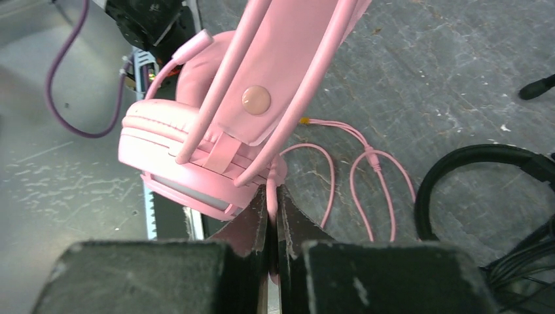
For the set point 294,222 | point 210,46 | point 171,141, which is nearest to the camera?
point 294,222

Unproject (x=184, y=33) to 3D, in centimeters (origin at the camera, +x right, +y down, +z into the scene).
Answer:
(-14.4, -19.5, 44.1)

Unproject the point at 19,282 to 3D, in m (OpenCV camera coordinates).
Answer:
(-0.367, 0.178, 0.402)

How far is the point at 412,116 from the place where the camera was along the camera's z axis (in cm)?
37.3

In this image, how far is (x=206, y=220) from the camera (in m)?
0.380

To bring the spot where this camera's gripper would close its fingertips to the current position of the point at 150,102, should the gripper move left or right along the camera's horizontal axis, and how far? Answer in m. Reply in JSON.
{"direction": "left", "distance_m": 0.067}

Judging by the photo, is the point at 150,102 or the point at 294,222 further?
the point at 150,102

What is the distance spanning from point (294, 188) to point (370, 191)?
0.315ft

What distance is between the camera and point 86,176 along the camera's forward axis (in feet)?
1.423

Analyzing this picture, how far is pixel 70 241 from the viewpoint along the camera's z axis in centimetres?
40.6

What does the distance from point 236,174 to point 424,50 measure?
14.93 inches

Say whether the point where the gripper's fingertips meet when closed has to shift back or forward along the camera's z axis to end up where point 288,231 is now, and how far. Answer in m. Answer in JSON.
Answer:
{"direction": "back", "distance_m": 0.065}

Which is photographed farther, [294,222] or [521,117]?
[521,117]

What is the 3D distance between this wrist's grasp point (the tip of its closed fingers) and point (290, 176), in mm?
230

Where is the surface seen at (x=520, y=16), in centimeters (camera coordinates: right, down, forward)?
(33.7, -19.5, 38.8)

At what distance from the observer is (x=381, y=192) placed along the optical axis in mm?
351

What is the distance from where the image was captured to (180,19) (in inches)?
18.95

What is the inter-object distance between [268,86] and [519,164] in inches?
13.13

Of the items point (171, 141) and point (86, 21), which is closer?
point (171, 141)

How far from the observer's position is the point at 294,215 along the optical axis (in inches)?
3.91

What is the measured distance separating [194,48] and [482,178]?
0.348 m

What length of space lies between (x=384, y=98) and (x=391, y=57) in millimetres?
67

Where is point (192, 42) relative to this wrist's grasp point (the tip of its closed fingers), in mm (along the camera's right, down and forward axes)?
(-57, -98, 49)

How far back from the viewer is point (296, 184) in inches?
14.73

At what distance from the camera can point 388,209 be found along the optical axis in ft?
1.128

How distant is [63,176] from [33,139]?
0.343 ft

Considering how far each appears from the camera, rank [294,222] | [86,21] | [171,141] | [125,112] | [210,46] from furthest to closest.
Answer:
[86,21] > [125,112] > [210,46] > [171,141] > [294,222]
